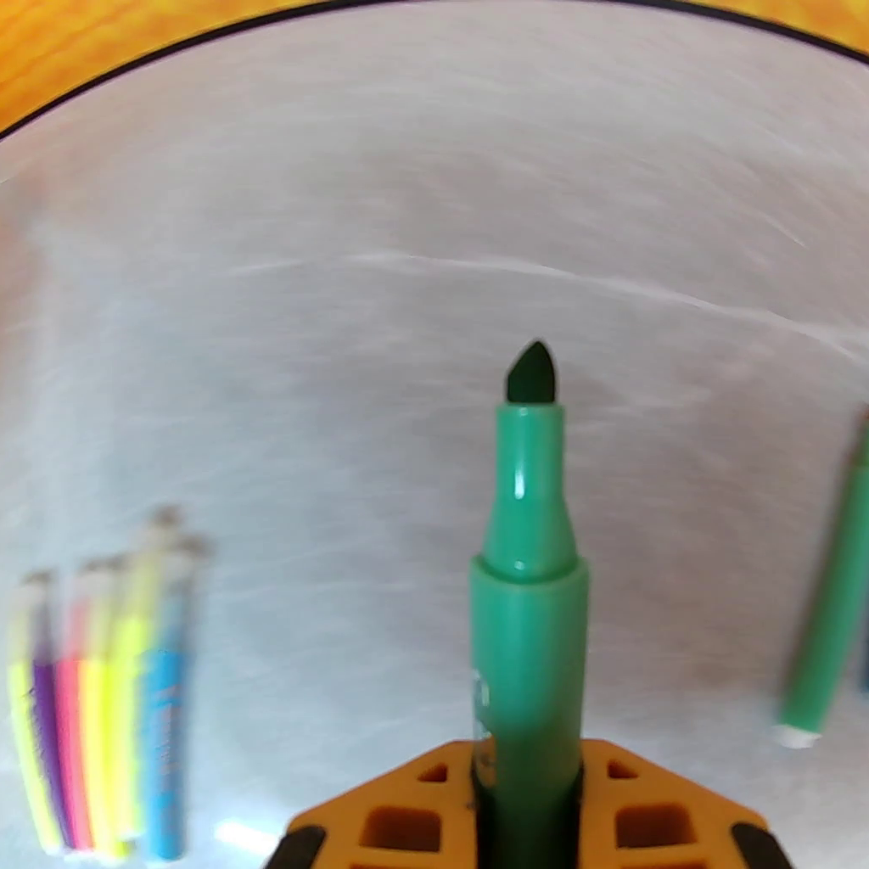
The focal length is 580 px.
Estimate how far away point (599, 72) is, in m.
0.239
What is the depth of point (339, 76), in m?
0.250
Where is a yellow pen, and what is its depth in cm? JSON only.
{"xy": [136, 619], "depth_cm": 17.6}
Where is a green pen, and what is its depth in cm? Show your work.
Location: (528, 577)
Edge pixels: (471, 605), (587, 605)
Size in the image = 587 - 471 = 116 px
True size ~ 1.4 cm
Depth = focal length * true size / size in the image = 580 * 1.4 / 116 = 7.0 cm
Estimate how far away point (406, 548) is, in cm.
18.2
